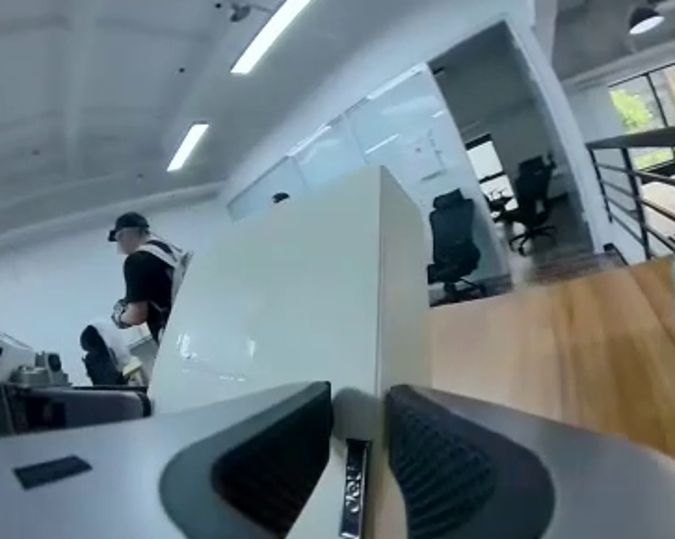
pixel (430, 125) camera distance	252 cm.
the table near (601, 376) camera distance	28 cm.
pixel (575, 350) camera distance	36 cm.
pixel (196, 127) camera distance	288 cm.
